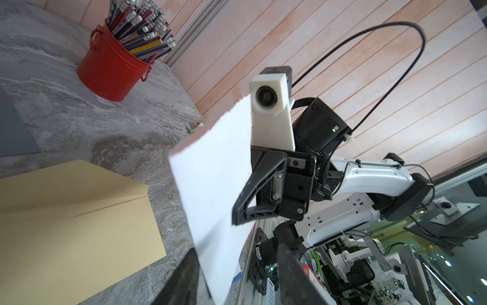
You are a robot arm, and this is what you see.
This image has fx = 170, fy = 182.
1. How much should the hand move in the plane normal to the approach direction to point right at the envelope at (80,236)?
19.8 cm left / 9.1 cm down
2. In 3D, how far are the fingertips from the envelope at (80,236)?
23.4 cm
